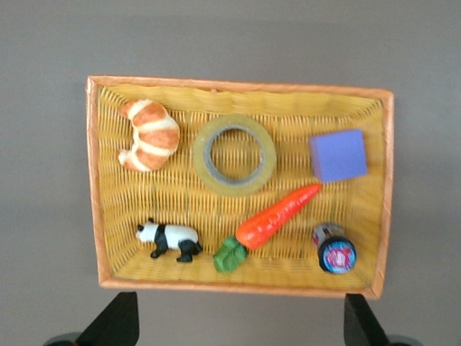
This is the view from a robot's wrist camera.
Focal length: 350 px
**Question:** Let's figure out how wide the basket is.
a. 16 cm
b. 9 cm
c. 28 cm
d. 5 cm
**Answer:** c

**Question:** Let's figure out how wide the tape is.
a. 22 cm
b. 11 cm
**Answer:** b

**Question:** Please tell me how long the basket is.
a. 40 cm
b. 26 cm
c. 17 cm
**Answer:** a

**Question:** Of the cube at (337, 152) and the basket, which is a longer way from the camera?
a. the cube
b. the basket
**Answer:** b

